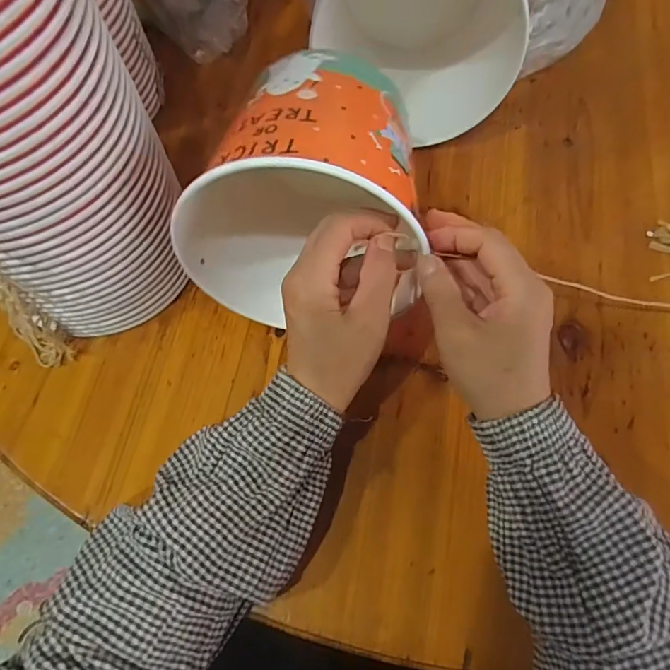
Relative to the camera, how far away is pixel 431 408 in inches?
13.90

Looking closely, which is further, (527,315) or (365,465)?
(365,465)

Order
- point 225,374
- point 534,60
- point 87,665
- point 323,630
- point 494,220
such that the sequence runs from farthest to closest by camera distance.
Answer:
point 534,60
point 494,220
point 225,374
point 323,630
point 87,665

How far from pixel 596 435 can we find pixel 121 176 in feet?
1.257

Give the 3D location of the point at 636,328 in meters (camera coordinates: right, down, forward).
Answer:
(0.235, -0.005, 0.372)

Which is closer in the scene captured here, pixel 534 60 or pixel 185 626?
pixel 185 626

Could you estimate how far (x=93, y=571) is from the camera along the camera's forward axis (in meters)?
0.263

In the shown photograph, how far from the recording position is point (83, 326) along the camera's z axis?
36.6 centimetres

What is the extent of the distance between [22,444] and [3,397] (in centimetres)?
4.5

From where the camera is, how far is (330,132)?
0.264 m

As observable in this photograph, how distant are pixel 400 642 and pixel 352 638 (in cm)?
3.0

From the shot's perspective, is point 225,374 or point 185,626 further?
point 225,374

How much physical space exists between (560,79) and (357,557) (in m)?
0.487

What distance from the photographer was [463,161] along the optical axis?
1.462ft

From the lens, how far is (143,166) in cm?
33.8

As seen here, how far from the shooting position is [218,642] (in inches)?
11.06

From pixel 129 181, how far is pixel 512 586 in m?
0.356

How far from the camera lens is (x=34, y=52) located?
0.828 ft

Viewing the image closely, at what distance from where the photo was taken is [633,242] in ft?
1.317

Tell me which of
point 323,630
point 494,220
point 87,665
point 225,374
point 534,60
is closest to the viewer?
point 87,665

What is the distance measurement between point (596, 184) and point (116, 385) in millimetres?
442

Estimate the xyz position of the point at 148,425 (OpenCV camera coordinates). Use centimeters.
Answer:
(-13.9, 6.7, 35.2)

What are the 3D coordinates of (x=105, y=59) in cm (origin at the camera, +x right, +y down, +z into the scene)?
(-13.7, -16.5, 28.4)
